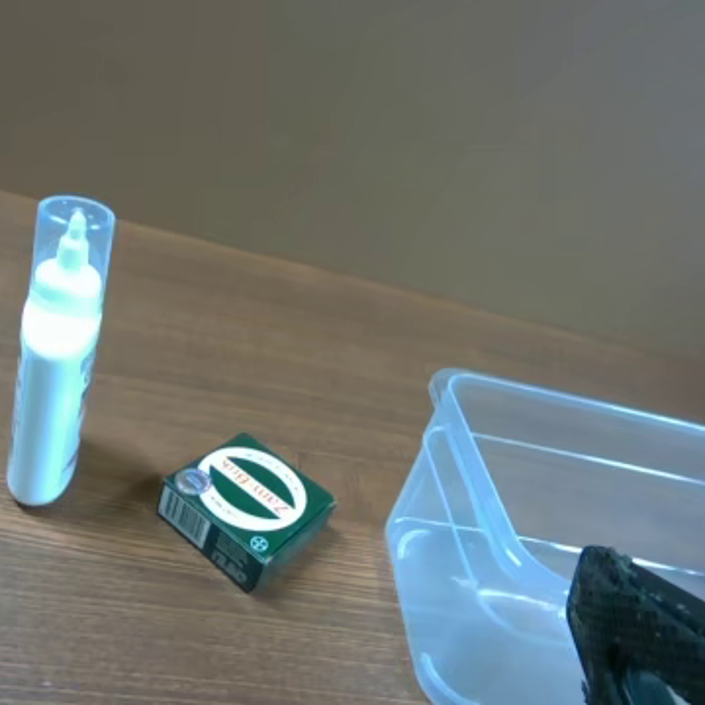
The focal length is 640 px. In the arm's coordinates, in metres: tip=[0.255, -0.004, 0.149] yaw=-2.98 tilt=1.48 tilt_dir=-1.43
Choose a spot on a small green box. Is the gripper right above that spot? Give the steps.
Small green box: at (243, 506)
Going straight down, the gripper lands: below the picture
Gap right in the picture ≈ 0.026 m
Gap up in the picture ≈ 0.153 m
Picture right, in the arm's axes = (cos(yaw), sin(yaw)) = (cos(-2.98), sin(-2.98)) = (-0.987, -0.161)
Picture up, in the arm's axes = (-sin(yaw), cos(yaw)) = (0.161, -0.987)
Move = gap right × picture right + gap up × picture up = 0.026 × (-0.987, -0.161) + 0.153 × (0.161, -0.987) = (-0.001, -0.155) m
New position = tip + move = (0.255, -0.004) + (-0.001, -0.155) = (0.254, -0.159) m
Length of the move = √((-0.001)² + (-0.155)²) = 0.155 m
Lined up (within 0.02 m)? 0.155 ≥ 0.02, so no
